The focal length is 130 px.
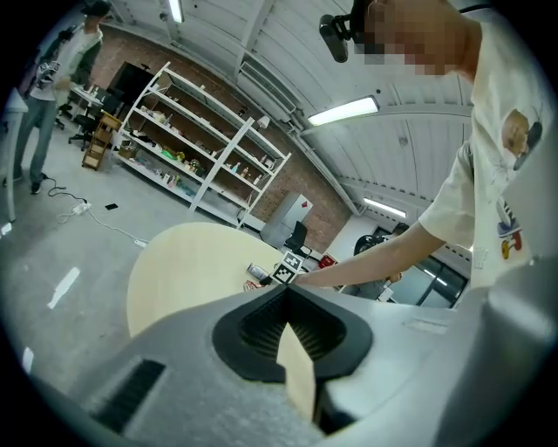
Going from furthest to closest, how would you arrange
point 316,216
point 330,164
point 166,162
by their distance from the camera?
1. point 316,216
2. point 330,164
3. point 166,162

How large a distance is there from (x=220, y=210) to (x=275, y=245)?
5.370 feet

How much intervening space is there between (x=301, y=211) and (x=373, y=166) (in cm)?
199.3

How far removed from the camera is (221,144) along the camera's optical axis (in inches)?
95.18

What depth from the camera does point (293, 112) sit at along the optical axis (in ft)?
7.758

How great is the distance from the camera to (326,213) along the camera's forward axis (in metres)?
4.560

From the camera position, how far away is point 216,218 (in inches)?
104.66

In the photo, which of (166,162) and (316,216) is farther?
(316,216)

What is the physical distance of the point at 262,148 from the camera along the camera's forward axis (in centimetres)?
284.0

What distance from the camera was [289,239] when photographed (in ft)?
9.956

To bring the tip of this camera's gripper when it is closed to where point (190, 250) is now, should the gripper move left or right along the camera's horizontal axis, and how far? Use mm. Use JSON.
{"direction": "left", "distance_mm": 344}

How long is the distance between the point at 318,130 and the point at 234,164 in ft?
6.355

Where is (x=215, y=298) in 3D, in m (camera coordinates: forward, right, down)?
(0.323, -0.196, 0.223)

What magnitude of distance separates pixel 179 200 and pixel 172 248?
8.015ft

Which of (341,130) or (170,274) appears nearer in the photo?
(170,274)

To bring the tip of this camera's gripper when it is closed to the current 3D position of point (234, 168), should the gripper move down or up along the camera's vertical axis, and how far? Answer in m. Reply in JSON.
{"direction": "up", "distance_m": 1.036}

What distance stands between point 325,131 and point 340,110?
1.274 metres

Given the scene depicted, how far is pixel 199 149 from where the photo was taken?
185.8 centimetres

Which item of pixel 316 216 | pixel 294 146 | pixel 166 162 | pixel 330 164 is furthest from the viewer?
pixel 316 216

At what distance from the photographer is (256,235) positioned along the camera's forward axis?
3.446m

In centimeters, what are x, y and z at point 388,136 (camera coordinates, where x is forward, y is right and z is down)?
(152.4, 164.3, -132.4)

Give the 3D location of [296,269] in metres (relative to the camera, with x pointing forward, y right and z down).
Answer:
(0.369, 0.036, 0.142)

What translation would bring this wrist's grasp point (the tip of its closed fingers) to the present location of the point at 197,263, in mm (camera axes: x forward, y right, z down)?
(277, -299, 90)

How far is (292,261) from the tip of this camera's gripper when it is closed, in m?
0.289

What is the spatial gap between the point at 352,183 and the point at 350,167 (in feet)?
1.804

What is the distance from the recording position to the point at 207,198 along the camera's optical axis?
2725 mm

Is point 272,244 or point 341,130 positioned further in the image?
point 272,244
